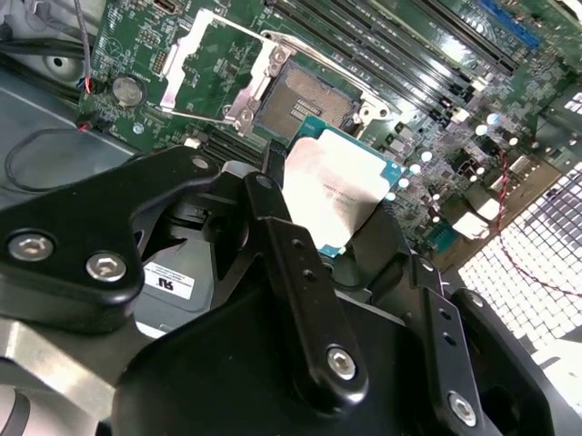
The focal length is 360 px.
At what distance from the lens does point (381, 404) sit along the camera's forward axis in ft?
0.23

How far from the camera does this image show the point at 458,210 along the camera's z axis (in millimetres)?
277

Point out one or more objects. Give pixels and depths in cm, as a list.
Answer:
- cpu (339, 191): 14.6 cm

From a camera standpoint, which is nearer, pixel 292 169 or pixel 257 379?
pixel 257 379

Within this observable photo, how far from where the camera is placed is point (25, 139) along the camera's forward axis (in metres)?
0.22

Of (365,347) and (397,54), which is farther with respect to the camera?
(397,54)

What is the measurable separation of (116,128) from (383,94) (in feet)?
0.64

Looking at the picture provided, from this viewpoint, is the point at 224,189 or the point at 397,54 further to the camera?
the point at 397,54

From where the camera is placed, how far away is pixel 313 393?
61mm

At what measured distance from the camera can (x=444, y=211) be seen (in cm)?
29.0

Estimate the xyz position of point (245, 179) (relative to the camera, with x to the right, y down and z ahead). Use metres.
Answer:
(-0.014, -0.011, 0.112)

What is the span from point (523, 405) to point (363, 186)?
8.7 cm

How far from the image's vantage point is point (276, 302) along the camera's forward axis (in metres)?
0.08

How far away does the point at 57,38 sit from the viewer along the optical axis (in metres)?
0.25

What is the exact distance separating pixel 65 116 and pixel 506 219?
331 mm

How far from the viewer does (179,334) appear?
65mm

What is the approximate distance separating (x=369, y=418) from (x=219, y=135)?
230mm

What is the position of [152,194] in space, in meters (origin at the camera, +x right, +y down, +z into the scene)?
(-0.034, -0.005, 0.087)
